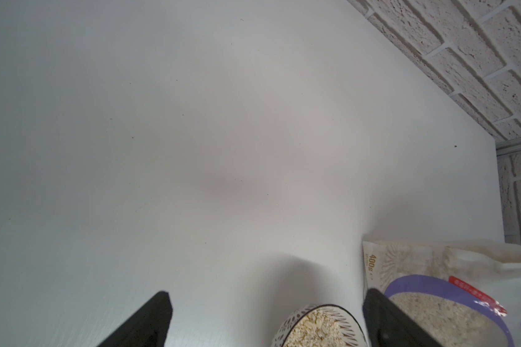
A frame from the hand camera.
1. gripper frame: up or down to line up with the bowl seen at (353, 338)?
down
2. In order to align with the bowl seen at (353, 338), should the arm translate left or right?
right
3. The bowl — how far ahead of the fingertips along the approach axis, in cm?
6.2 cm
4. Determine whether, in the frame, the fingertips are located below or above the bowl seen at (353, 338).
above
